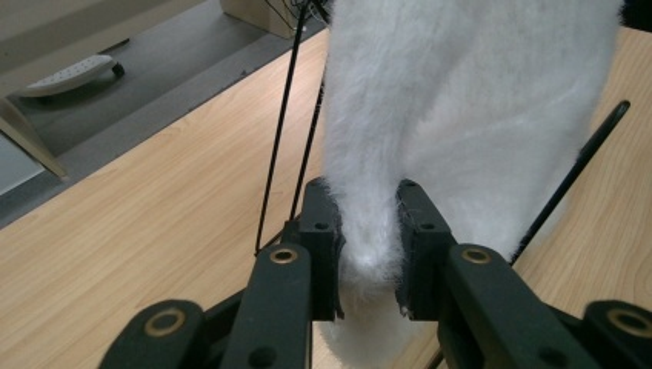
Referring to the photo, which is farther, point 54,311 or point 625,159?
point 625,159

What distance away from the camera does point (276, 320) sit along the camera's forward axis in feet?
0.172

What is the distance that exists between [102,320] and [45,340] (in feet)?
0.144

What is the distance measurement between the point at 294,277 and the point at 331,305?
2.0 cm

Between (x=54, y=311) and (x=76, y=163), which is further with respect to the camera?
(x=76, y=163)

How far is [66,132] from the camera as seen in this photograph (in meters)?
1.377

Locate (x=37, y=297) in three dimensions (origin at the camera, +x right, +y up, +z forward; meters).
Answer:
(-0.249, -0.097, 0.285)

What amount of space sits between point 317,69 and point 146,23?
105.1 centimetres

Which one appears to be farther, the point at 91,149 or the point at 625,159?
the point at 91,149

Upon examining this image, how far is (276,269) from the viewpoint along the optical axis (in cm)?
6.5

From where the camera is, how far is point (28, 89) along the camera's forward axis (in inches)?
55.77

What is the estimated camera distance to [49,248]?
1.037 ft

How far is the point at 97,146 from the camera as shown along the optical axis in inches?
51.40

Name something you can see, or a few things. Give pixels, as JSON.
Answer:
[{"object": "white beanie", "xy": [462, 116]}]

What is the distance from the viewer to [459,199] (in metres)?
0.112

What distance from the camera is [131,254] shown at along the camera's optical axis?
30.3 cm

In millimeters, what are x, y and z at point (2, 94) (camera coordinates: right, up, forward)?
(-974, 271, 998)

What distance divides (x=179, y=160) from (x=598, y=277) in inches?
15.74
